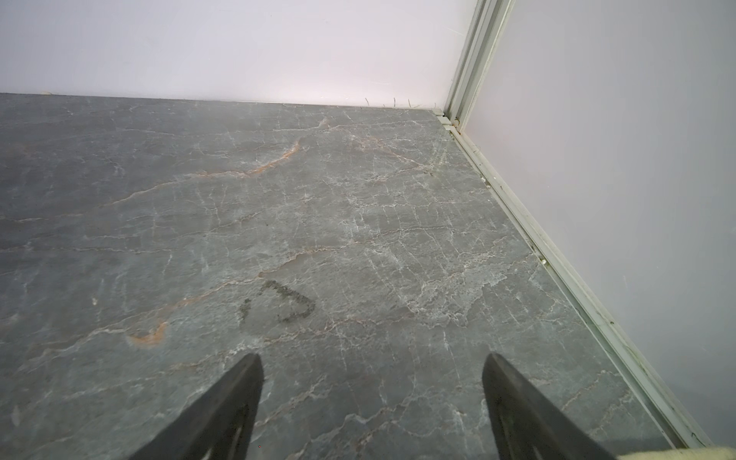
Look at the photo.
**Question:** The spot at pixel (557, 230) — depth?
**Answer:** 31.3 centimetres

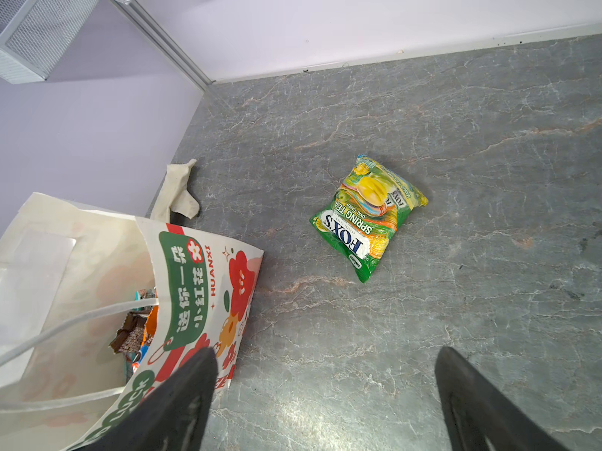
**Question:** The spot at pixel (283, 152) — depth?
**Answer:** 53.2 centimetres

